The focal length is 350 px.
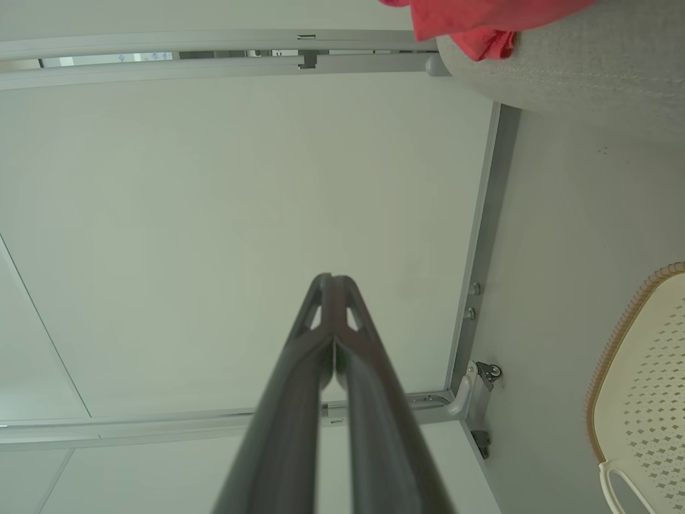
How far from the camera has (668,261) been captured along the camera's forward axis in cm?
50.2

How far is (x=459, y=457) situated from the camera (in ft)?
3.081

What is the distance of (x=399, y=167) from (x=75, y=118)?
27.71 inches

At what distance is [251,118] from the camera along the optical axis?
72.8cm

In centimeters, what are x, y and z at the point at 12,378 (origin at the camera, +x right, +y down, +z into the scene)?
(-98.1, 36.3, 95.0)

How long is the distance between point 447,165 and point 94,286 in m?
0.926

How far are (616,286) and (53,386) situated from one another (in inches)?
55.90

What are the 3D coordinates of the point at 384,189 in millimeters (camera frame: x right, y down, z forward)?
(99, -158, 834)

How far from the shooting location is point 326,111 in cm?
74.1

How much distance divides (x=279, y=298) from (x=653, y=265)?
2.478 feet

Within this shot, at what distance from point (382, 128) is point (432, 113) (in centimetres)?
11.3

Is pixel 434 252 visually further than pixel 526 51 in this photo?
Yes

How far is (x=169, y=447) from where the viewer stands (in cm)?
97.1

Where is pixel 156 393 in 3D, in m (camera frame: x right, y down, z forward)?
(-0.571, 0.421, 1.033)

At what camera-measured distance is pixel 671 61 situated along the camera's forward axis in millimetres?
161

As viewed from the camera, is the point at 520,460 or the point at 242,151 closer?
the point at 242,151

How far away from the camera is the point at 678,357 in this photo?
0.409 m

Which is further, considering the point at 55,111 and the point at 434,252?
the point at 434,252

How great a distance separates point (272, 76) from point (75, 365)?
96.8 centimetres

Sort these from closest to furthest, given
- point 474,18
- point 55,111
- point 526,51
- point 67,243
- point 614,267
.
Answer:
1. point 474,18
2. point 526,51
3. point 614,267
4. point 55,111
5. point 67,243

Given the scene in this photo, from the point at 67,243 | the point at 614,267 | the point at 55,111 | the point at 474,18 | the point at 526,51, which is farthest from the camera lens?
the point at 67,243

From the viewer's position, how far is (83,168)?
2.381 feet

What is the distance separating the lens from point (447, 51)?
1.316 ft
